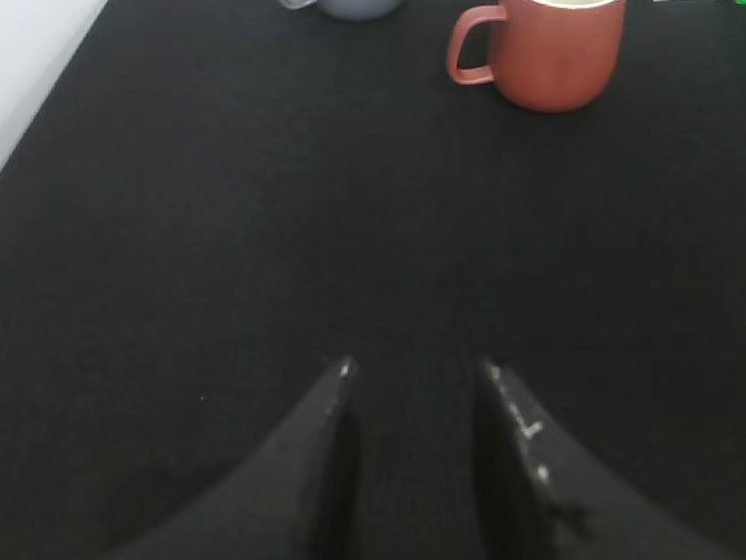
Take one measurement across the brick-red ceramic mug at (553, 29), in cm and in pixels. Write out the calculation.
Physical size ≈ 9.3 cm
Endpoints: (484, 5), (618, 52)
Size in the image = √((618 − 484)² + (52 − 5)²) = 142 px
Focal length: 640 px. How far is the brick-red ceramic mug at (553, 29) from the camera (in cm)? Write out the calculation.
Depth = focal length × physical size / size in the image = 640 × 9.3 / 142 = 41.9 cm
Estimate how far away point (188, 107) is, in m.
0.451
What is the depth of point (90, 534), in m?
0.259
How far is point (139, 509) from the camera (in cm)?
26.5
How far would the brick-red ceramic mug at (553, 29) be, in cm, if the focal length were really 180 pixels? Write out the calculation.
Depth = focal length × physical size / size in the image = 180 × 9.3 / 142 = 11.8 cm
